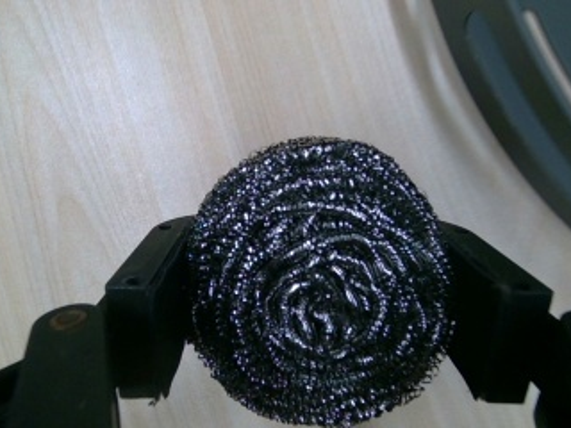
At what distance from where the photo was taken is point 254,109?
154 millimetres

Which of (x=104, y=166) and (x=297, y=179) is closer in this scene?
(x=297, y=179)

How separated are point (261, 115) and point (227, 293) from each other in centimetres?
9.7

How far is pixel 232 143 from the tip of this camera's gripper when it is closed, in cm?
6.0

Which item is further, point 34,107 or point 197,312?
point 34,107

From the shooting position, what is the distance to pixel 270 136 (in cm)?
15.5

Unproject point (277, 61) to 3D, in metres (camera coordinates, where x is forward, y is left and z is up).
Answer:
(0.153, 0.003, 0.061)

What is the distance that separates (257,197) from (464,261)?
4.5 centimetres

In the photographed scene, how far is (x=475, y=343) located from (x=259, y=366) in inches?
1.66

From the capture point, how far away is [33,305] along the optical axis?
0.157 meters

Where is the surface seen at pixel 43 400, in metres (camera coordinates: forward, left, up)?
(0.048, 0.031, -0.024)

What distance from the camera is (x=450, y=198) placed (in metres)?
0.157

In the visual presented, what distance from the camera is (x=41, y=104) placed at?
15.3 cm

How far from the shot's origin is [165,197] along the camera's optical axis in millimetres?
156

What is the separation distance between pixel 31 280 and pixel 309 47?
0.149 meters

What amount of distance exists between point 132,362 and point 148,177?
100mm

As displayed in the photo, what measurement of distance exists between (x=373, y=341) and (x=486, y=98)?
0.374 ft

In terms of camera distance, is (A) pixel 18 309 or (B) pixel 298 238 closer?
(B) pixel 298 238

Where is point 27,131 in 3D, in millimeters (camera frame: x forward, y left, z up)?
(153, 106, 34)

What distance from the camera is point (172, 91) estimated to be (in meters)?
0.154

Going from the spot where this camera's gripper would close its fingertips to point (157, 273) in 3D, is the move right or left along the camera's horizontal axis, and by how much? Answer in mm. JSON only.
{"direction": "left", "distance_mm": 28}

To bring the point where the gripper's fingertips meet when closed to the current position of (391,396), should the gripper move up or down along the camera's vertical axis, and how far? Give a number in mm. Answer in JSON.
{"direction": "down", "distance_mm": 30}

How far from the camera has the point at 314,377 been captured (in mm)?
76

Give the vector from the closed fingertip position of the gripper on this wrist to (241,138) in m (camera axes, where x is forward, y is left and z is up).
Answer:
(0.042, 0.022, 0.037)

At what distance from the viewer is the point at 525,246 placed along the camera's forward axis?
158 millimetres
